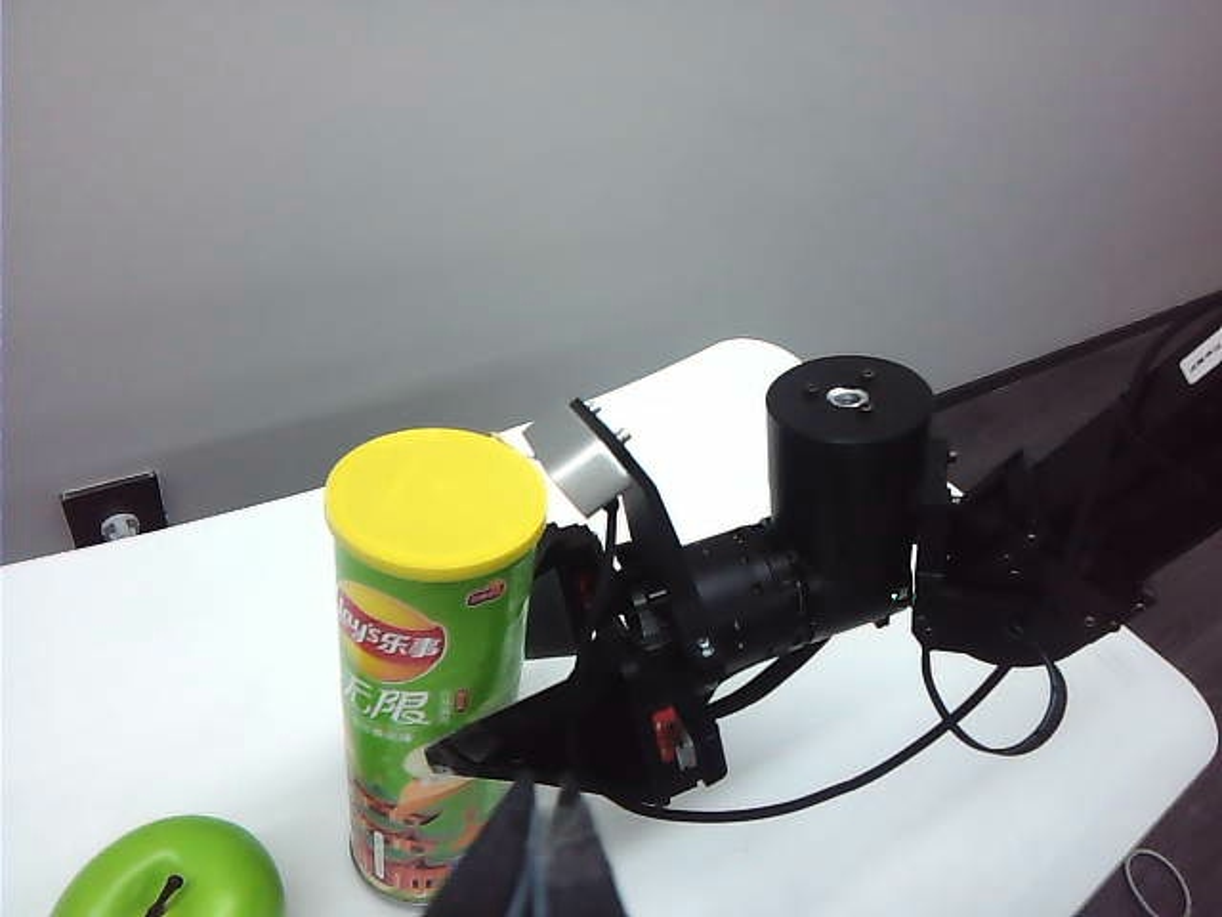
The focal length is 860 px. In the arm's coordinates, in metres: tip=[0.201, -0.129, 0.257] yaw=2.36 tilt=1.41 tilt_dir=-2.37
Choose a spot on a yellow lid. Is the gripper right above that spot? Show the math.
Yellow lid: pixel (430, 505)
Where the gripper would land: below the image
Gap right in the image ≈ -0.043 m
Gap up in the image ≈ 0.158 m
Image right, in the arm's axes = (cos(yaw), sin(yaw)) = (cos(2.36), sin(2.36)) = (-0.710, 0.704)
Image up, in the arm's axes = (-sin(yaw), cos(yaw)) = (-0.704, -0.710)
Move = gap right × image right + gap up × image up = -0.043 × (-0.710, 0.704) + 0.158 × (-0.704, -0.710) = (-0.081, -0.142) m
Target = tip + move = (0.201, -0.129) + (-0.081, -0.142) = (0.120, -0.271) m
Length of the move = √((-0.081)² + (-0.142)²) = 0.163 m
Lined up (within 0.02 m)? 0.163 ≥ 0.02, so no
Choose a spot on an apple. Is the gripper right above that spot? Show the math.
Apple: pixel (188, 864)
Where the gripper would land: below the image
Gap right in the image ≈ -0.121 m
Gap up in the image ≈ 0.105 m
Image right, in the arm's axes = (cos(yaw), sin(yaw)) = (cos(2.36), sin(2.36)) = (-0.710, 0.704)
Image up, in the arm's axes = (-sin(yaw), cos(yaw)) = (-0.704, -0.710)
Move = gap right × image right + gap up × image up = -0.121 × (-0.710, 0.704) + 0.105 × (-0.704, -0.710) = (0.012, -0.160) m
Target = tip + move = (0.201, -0.129) + (0.012, -0.160) = (0.213, -0.289) m
Length of the move = √(0.012² + (-0.160)²) = 0.160 m
Lined up (within 0.02 m)? 0.160 ≥ 0.02, so no
